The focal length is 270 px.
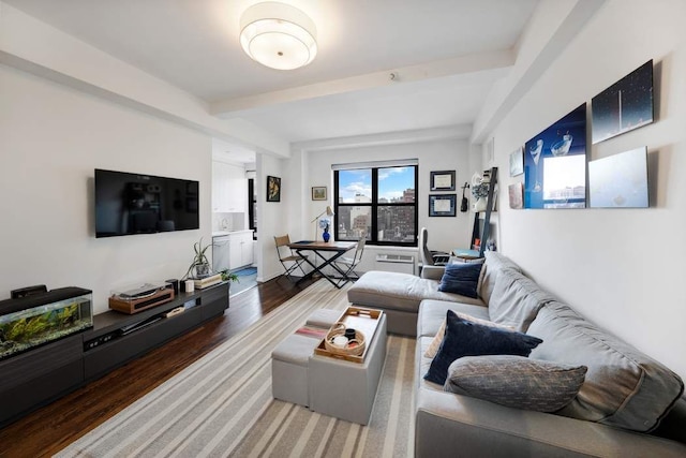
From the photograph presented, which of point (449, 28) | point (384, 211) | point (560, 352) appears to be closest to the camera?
point (560, 352)

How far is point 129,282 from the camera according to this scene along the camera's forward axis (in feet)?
9.06

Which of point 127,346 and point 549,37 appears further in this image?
point 127,346

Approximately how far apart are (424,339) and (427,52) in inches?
90.4

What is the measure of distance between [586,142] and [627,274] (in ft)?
2.31

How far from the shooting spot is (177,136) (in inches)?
126

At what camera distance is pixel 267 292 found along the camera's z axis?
13.9 feet

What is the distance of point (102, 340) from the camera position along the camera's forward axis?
2.10 m

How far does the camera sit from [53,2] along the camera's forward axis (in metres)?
1.75

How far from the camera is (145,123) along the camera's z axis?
2.86 meters

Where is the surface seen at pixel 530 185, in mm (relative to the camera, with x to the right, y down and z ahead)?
(1466, -344, 2086)

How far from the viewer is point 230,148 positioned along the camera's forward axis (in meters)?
4.87

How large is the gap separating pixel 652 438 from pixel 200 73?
145 inches

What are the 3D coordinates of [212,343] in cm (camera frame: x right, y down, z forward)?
(-128, 112, 261)

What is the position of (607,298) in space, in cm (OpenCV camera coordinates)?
(128, 34, 129)

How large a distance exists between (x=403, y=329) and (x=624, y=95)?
2304 mm

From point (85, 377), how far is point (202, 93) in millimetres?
2881

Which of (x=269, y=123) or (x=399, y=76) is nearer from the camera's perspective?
(x=399, y=76)

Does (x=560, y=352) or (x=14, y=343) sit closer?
(x=560, y=352)

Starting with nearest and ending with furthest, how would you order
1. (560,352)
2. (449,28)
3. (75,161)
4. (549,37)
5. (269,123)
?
1. (560,352)
2. (549,37)
3. (449,28)
4. (75,161)
5. (269,123)

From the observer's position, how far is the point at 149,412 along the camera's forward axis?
171 centimetres

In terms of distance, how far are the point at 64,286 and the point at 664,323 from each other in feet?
12.4

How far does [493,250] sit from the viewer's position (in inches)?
131
